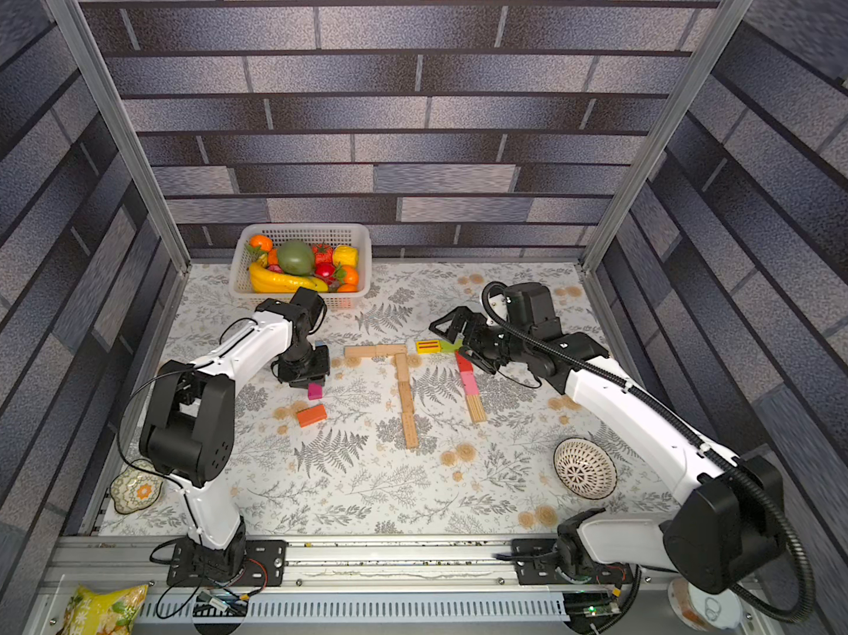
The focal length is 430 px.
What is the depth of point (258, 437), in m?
0.908
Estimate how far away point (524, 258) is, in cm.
128.4
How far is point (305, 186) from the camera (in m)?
1.094
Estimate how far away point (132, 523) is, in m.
0.799
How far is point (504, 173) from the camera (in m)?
1.066
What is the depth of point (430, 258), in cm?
127.5
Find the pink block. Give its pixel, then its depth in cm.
(470, 386), 97.4 cm
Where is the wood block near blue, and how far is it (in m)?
(402, 361), 1.017 m
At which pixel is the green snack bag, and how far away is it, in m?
(91, 618), 0.673 m
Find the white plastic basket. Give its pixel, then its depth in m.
(358, 235), 1.171 m
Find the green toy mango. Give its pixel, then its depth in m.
(296, 258), 1.103 m
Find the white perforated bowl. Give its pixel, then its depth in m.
(583, 465), 0.849 m
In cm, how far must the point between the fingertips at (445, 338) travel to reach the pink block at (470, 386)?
21.7
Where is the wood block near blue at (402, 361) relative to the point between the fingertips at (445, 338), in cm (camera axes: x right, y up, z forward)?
-6.6, -7.2, 19.9
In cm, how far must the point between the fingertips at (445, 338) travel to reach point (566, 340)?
25.7
